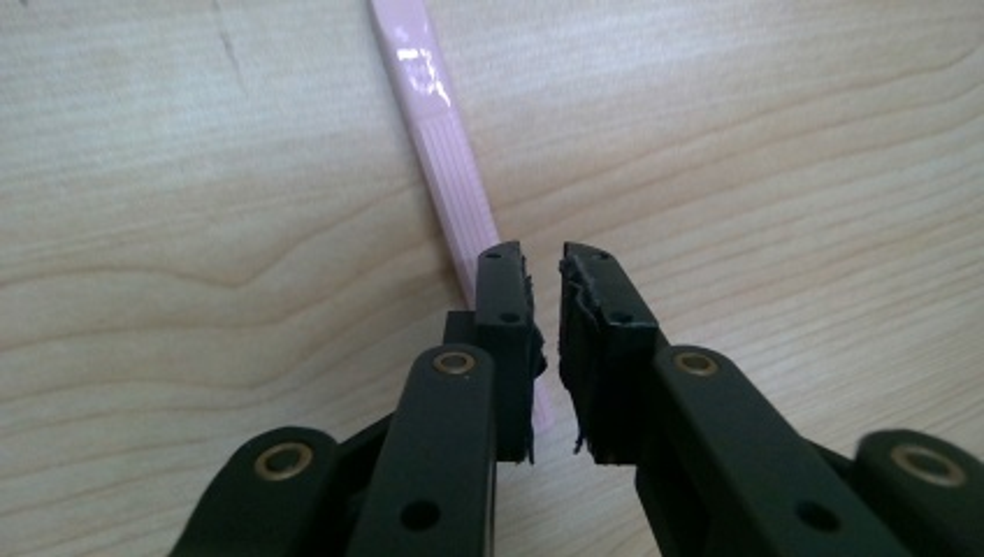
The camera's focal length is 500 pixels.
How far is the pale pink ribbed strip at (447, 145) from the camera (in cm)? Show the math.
Actual size ≈ 1.2 cm
Opposite edges: (419, 155), (468, 139)
Size in pixels = sqrt((468 - 419)^2 + (155 - 139)^2) = 52 px
Distance = focal length * actual size / size in pixels = 500 * 1.2 / 52 = 11.5 cm
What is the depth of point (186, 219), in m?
0.110
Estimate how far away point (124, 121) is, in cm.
10.5
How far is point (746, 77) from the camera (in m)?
0.135
